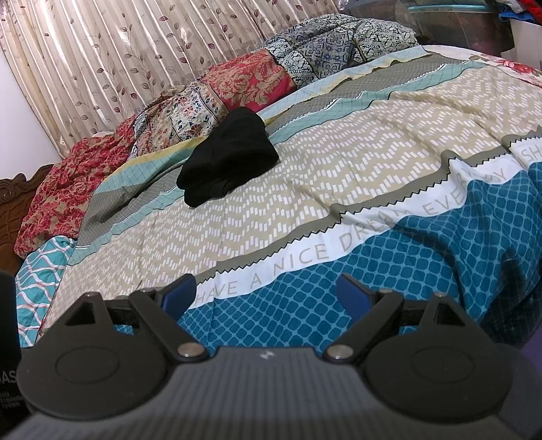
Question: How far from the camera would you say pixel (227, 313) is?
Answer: About 238 mm.

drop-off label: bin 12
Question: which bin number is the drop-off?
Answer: Bin 12

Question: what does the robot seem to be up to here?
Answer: It may be handling the crumpled black cloth on the bed, perhaps to fold or pick it up.

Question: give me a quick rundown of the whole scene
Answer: A bed with a patterned beige, white and blue spread fills most of the view, with a crumpled black cloth lying on it. Red floral and dark patterned fabric runs along the far side, in front of a pale curtain with a small print. Black gripper parts are in the foreground.

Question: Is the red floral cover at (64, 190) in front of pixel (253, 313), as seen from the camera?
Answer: No.

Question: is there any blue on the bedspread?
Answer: Yes, it has a wide blue section on the near side.

